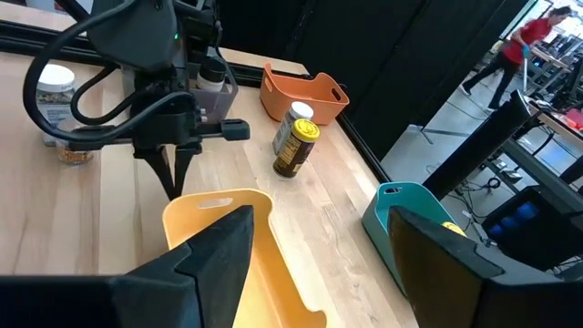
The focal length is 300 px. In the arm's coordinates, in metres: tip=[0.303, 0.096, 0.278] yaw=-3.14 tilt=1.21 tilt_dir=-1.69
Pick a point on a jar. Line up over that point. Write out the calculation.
Jar: pixel (56, 89)
Going straight down, the gripper lands: below the picture
Error right in the picture ~ -0.265 m
Error up in the picture ~ 0.261 m
Picture right, in the arm's axes = (cos(yaw), sin(yaw)) = (cos(-3.14), sin(-3.14)) = (-1.000, -0.002)
Picture up, in the arm's axes = (-sin(yaw), cos(yaw)) = (0.002, -1.000)
Move = error right * picture right + error up * picture up = -0.265 * (-1.000, -0.002) + 0.261 * (0.002, -1.000) = (0.266, -0.260) m
Goal = tip + move = (0.303, 0.096) + (0.266, -0.260) = (0.569, -0.164) m
Distance to move = sqrt(0.266**2 + (-0.260)**2) = 0.372 m
Already lined up (within 0.02 m)? 0.372 >= 0.02, so no
